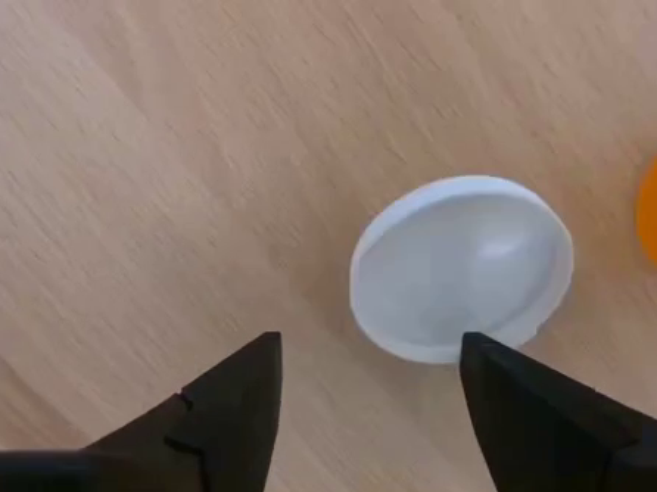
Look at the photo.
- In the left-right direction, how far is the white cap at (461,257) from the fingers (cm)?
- Right 1.7 cm
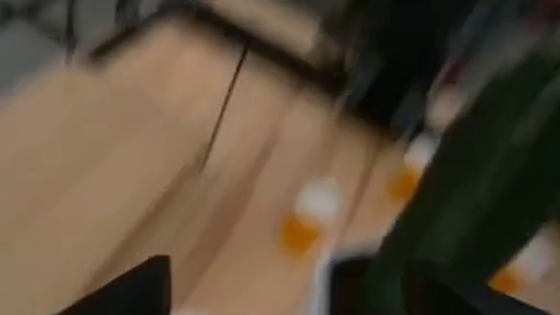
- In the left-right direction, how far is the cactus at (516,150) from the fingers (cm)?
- Right 11.2 cm
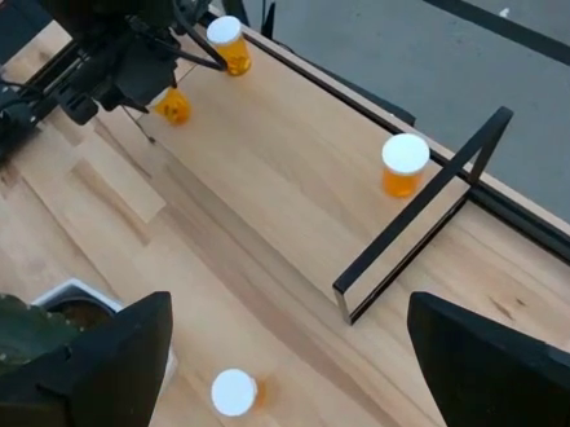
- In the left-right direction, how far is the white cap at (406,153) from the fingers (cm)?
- Right 14.0 cm
